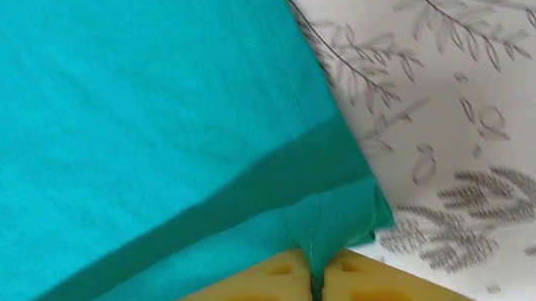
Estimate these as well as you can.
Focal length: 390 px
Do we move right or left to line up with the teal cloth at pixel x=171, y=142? left
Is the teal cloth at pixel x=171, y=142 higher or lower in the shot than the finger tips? Higher.
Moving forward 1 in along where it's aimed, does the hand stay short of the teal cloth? Yep.
